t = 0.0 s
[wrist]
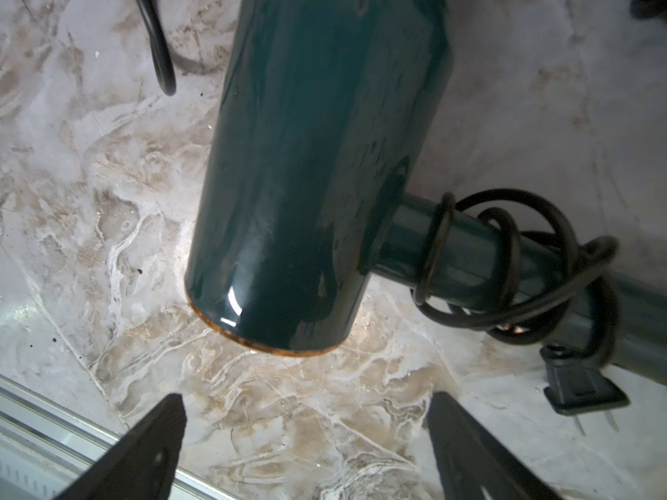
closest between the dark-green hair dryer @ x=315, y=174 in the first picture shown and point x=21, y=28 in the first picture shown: The dark-green hair dryer @ x=315, y=174 in the first picture shown.
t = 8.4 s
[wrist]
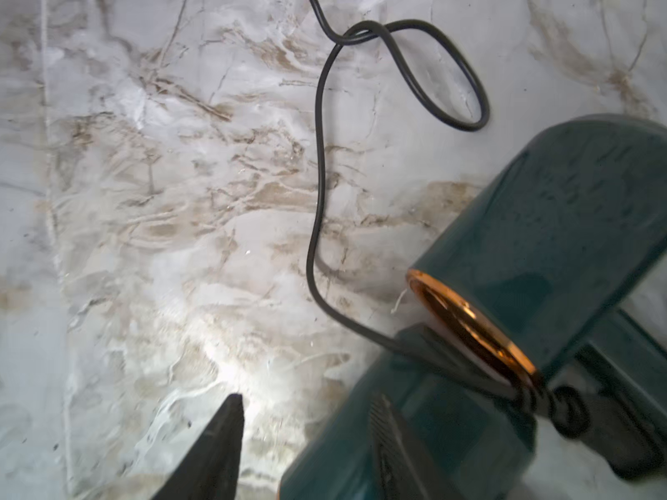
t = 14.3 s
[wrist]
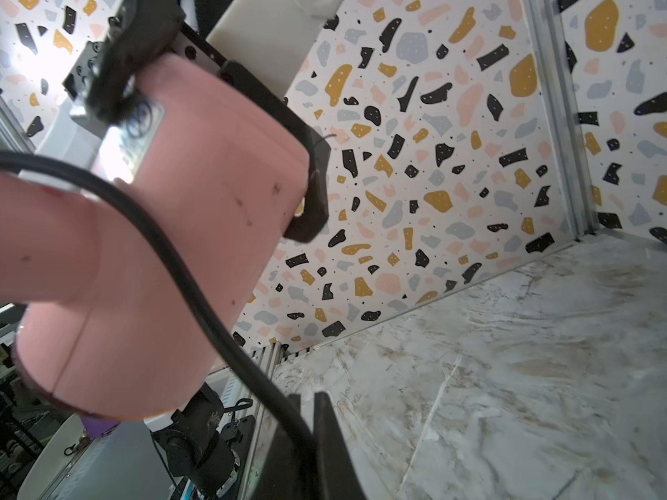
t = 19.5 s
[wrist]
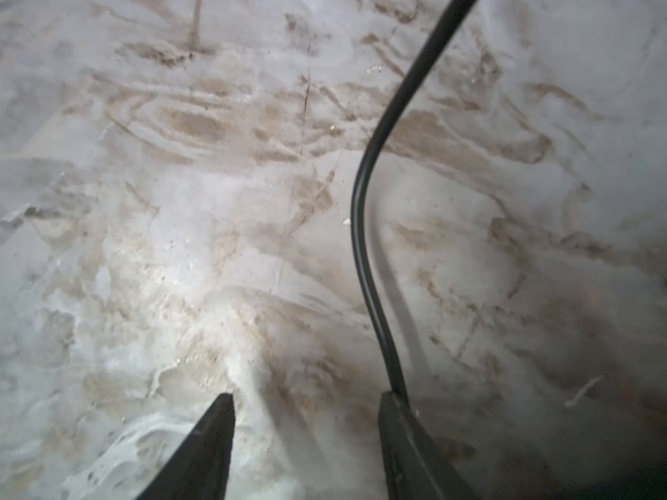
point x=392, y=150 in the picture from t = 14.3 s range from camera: 60 cm.
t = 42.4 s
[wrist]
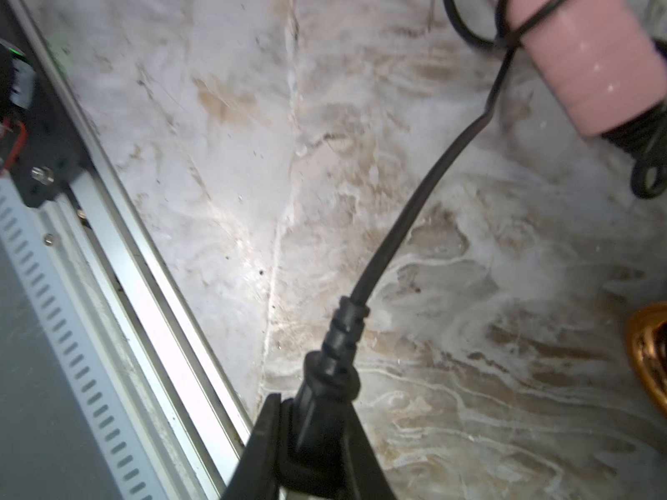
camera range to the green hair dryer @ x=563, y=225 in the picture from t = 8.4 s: 13 cm.
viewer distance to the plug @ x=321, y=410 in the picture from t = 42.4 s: 7 cm.
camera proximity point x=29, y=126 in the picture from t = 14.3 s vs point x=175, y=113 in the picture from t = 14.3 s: Point x=175, y=113 in the picture from t = 14.3 s.
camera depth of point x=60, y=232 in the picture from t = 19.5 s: 11 cm.
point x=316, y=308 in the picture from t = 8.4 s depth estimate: 19 cm.
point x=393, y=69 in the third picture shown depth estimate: 56 cm.
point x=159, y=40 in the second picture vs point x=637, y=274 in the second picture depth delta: 11 cm.
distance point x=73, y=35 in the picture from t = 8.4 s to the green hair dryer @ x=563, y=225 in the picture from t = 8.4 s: 39 cm.
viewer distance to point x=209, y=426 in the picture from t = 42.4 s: 21 cm.
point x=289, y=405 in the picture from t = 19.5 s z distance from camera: 11 cm.
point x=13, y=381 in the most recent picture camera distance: 23 cm.
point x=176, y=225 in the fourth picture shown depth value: 11 cm.
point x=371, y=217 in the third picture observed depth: 64 cm.
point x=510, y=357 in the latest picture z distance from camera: 19 cm.
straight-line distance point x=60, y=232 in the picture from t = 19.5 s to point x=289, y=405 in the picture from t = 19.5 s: 12 cm.
